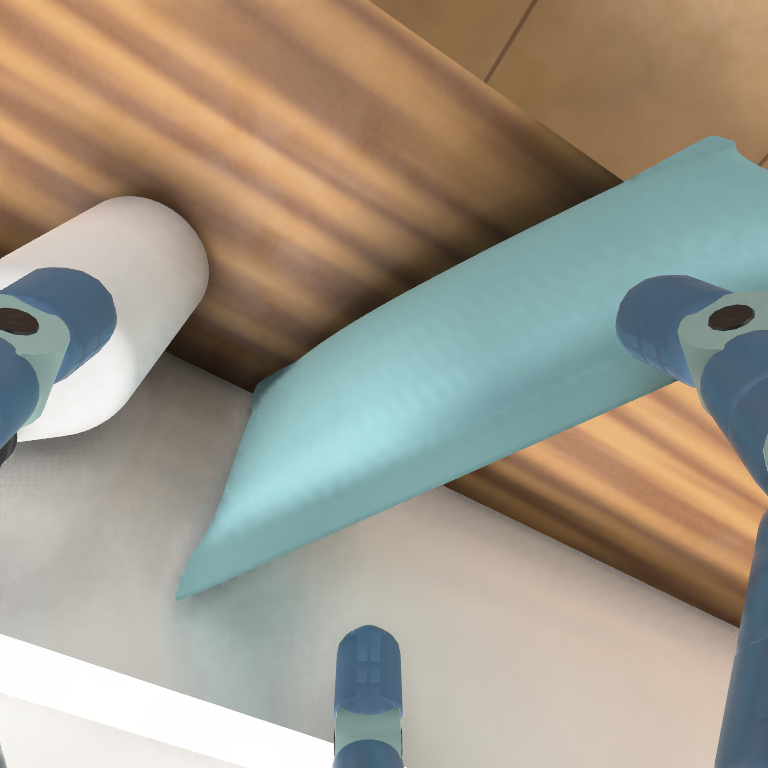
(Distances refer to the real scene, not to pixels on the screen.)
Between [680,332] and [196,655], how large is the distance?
156mm

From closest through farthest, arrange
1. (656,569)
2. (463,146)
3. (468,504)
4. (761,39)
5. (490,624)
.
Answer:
(463,146)
(490,624)
(468,504)
(656,569)
(761,39)

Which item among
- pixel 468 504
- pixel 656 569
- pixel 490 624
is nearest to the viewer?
pixel 490 624

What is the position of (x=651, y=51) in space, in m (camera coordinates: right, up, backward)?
(0.396, 0.492, -0.861)

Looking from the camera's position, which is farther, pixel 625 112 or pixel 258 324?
pixel 625 112

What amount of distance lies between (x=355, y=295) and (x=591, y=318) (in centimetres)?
12.9

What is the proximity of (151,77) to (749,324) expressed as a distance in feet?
0.719

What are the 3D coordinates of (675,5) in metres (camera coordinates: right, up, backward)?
(0.417, 0.541, -0.832)

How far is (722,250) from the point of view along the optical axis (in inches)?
5.72

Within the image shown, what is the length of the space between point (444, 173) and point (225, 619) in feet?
0.601

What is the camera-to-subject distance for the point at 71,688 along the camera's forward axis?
16.1 centimetres

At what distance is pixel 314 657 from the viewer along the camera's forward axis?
19.2 centimetres

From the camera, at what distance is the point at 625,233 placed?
161 millimetres

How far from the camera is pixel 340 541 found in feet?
0.790

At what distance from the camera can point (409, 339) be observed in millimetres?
178

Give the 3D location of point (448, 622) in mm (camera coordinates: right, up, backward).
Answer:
(26, -98, -238)

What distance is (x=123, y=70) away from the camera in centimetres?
21.7

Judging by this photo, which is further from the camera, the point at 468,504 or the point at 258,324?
the point at 468,504

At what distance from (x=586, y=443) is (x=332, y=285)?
0.154 meters

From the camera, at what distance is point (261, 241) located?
249mm

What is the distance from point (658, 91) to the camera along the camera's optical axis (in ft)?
2.914

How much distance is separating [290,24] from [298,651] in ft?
0.714

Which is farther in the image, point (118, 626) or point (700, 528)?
point (700, 528)
